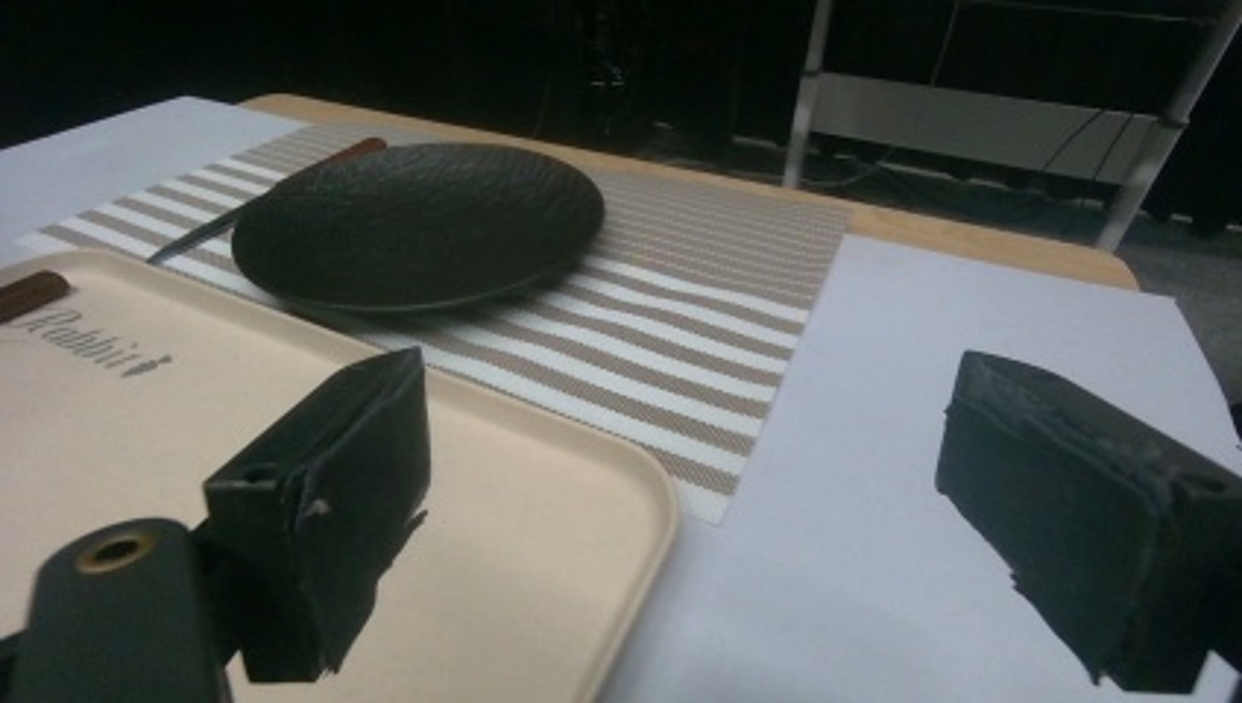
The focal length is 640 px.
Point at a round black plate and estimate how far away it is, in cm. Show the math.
Location: (420, 227)
Opposite edges: (235, 228), (596, 228)
Span in pixels = 596 - 235 = 361 px
Real span ≈ 20.2 cm
Distance from the camera = focal length · real span / span in pixels = 640 · 20.2 / 361 = 35.8 cm
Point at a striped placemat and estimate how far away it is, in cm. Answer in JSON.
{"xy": [645, 347], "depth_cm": 31.1}
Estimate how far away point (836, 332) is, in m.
0.33
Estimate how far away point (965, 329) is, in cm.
32.9
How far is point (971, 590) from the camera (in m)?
0.21
